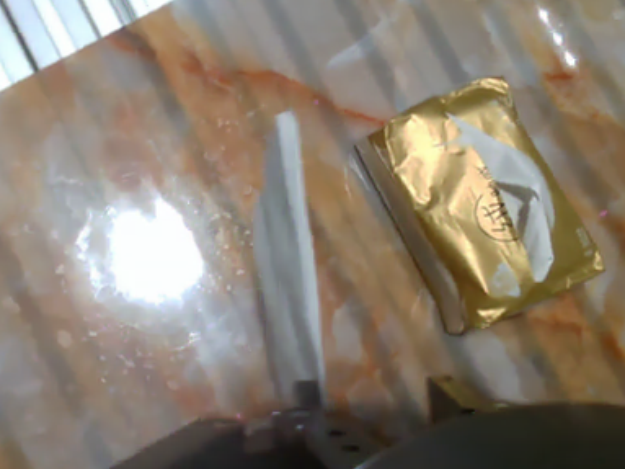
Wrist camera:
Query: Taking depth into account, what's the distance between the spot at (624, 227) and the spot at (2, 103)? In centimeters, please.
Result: 41.6
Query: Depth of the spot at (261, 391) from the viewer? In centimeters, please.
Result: 46.2
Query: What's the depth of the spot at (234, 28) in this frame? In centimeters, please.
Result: 48.7
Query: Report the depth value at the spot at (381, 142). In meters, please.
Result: 0.446
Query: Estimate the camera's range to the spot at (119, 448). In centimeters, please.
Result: 44.3
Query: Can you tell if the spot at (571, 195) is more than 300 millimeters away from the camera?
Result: Yes.
